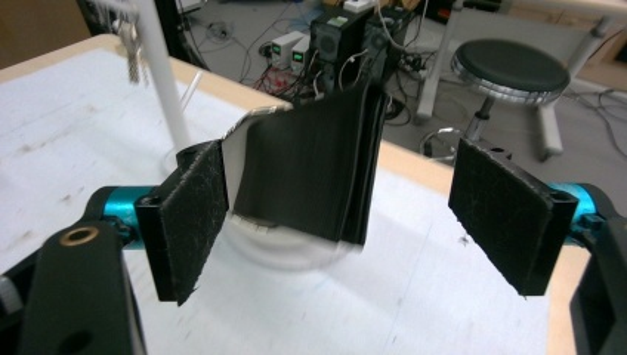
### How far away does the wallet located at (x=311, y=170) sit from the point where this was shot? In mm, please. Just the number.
206

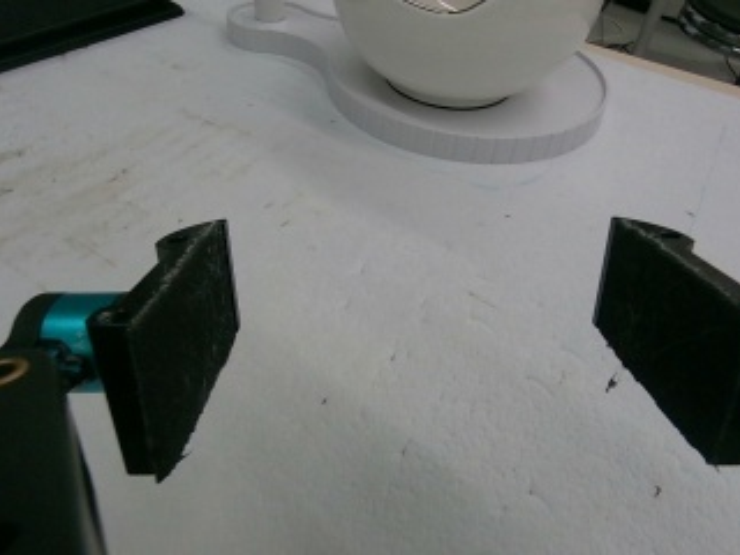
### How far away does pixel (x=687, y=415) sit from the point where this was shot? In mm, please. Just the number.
84

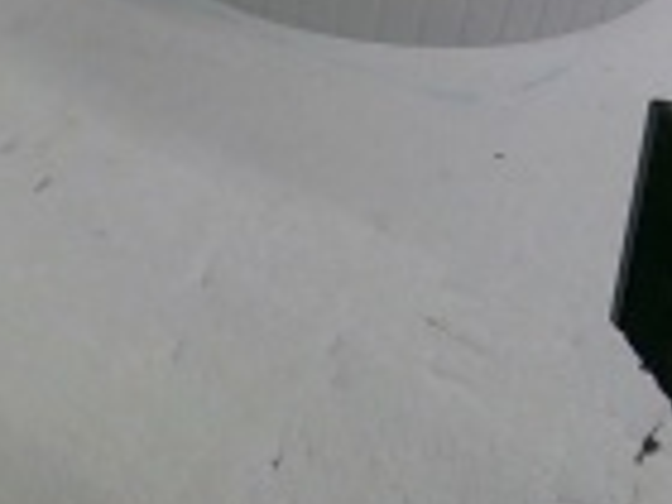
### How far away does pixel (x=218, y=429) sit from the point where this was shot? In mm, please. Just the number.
175

